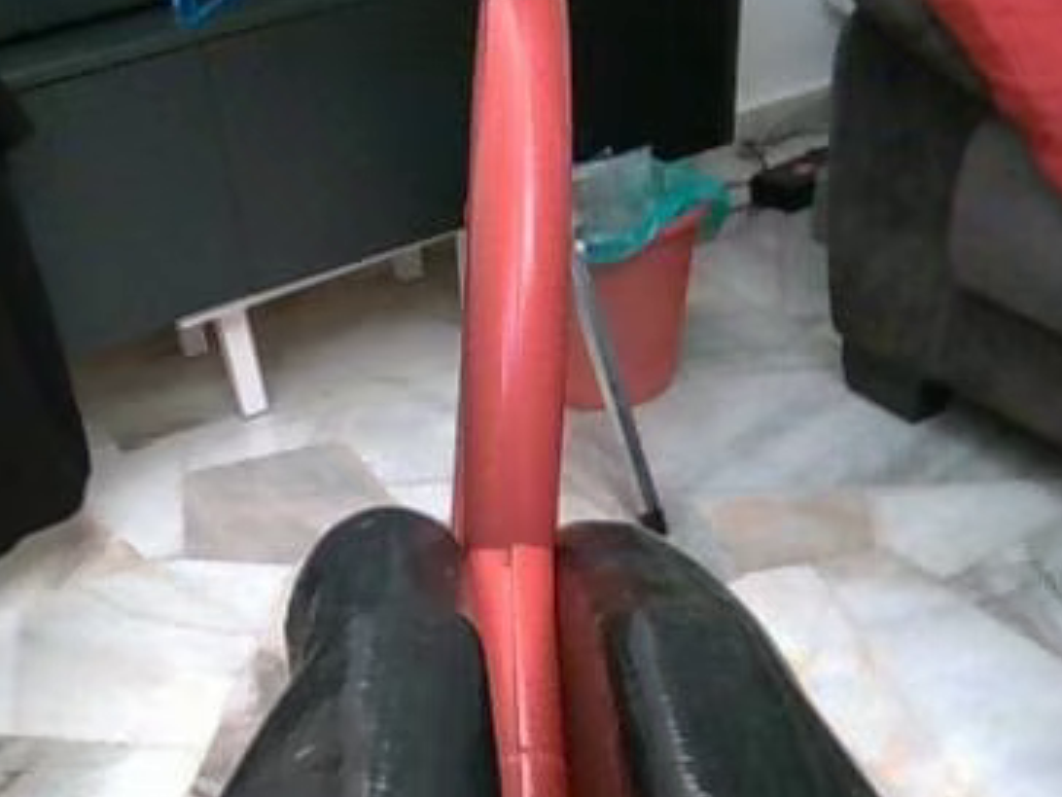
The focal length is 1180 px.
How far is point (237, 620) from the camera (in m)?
1.30
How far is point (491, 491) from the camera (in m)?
0.10
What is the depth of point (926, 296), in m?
1.23
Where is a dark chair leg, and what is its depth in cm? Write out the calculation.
Location: (897, 386)
Edges: (843, 357), (937, 410)
Apparent span = √((937 − 843)² + (410 − 357)²) = 108 px
Real span ≈ 12.0 cm
Distance = focal length × real span ÷ apparent span = 1180 × 12.0 ÷ 108 = 131.1 cm
